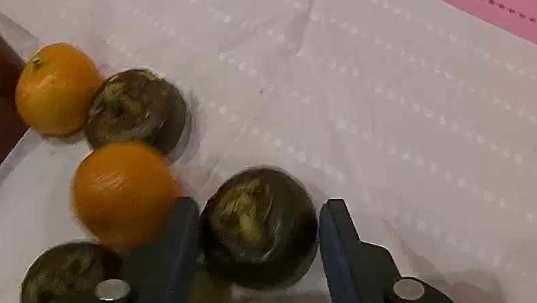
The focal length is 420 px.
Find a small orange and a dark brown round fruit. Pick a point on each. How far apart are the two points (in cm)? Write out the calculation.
Small orange: pixel (60, 79), depth ≈ 15.3 cm
Dark brown round fruit: pixel (260, 226), depth ≈ 11.3 cm
Offset across the image ≈ 9.1 cm
Depth offset = 15.3 - 11.3 = 4.0 cm
Straight-line distance = sqrt(offset across the image^2 + depth offset^2) = sqrt(9.1^2 + 4.0^2) = 9.9 cm
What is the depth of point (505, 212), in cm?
11.8
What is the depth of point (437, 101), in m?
0.15
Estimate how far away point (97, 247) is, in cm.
12.3
